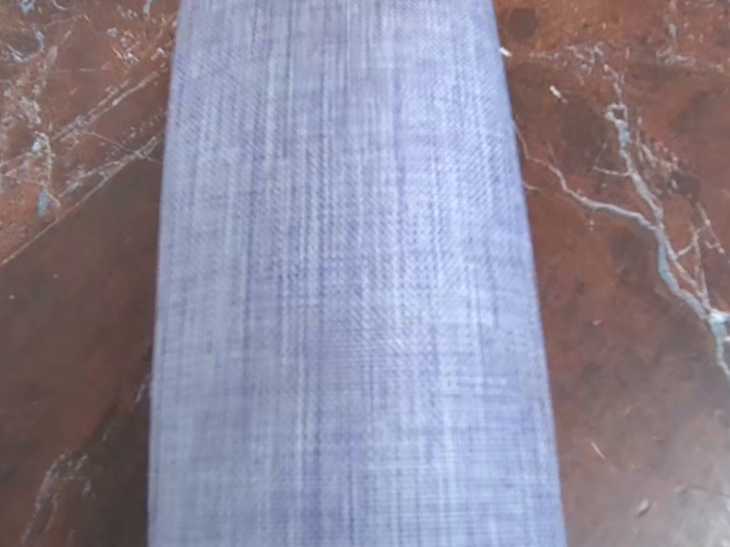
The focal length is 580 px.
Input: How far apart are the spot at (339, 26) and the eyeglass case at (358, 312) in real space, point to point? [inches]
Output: 1.5 inches
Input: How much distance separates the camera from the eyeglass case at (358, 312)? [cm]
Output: 7.4 centimeters
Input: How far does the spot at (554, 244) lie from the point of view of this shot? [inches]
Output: 5.0 inches
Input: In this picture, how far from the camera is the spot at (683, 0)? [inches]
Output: 5.6 inches
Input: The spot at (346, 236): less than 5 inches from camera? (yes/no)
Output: yes
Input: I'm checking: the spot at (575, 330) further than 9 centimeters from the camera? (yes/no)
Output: yes
